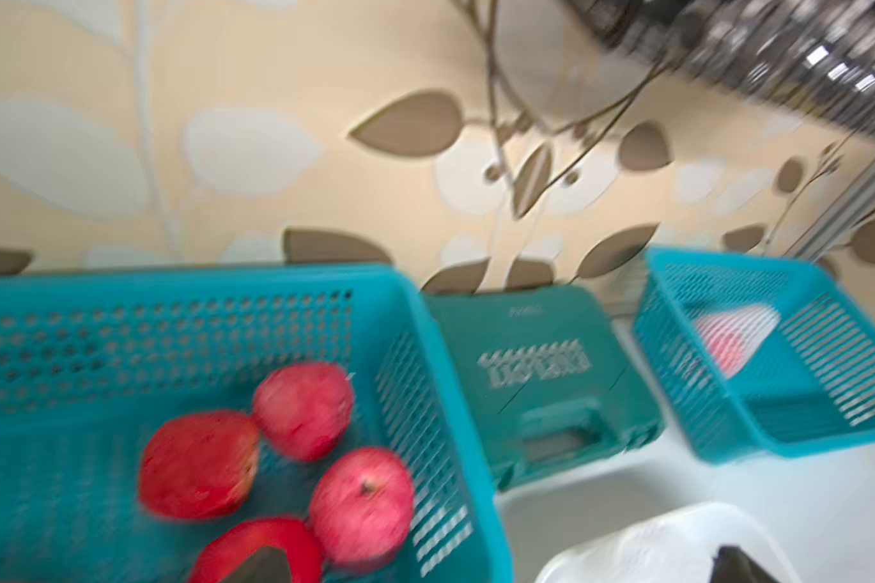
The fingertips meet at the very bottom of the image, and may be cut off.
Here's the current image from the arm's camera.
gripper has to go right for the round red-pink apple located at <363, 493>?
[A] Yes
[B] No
B
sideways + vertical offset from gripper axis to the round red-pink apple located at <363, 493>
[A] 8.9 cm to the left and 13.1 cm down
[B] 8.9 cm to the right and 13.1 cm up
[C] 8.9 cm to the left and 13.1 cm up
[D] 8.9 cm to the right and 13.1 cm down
A
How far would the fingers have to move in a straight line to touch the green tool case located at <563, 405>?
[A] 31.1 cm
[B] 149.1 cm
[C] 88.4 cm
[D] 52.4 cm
A
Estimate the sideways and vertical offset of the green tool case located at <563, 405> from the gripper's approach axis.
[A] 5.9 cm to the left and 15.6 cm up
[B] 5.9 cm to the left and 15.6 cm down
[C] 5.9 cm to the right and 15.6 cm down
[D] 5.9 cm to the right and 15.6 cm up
C
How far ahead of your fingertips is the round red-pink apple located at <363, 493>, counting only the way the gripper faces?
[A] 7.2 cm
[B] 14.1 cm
B
